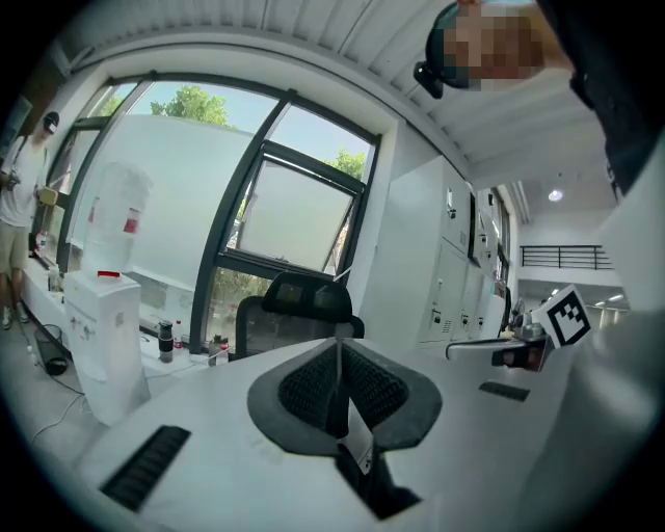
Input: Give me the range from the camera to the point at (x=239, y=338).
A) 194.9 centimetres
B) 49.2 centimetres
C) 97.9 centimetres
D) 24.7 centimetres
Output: B
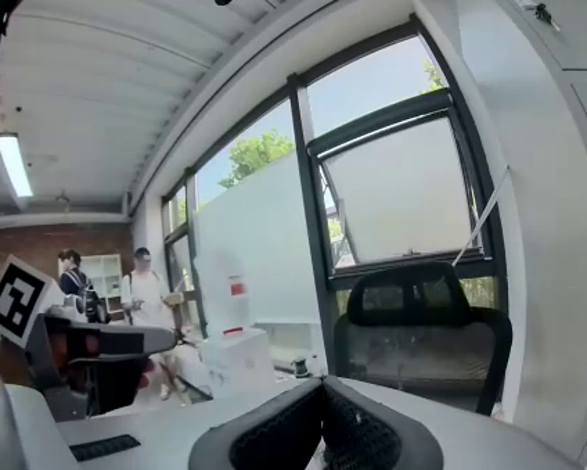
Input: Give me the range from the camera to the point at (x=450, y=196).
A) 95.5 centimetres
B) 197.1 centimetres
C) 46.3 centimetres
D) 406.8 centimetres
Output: A
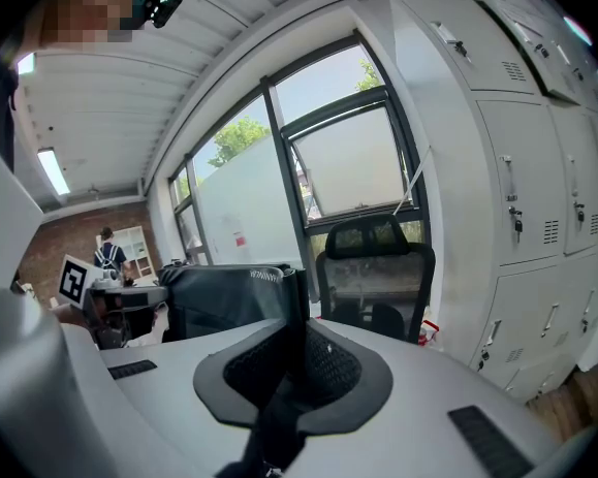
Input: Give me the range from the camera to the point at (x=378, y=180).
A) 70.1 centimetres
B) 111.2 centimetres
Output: B
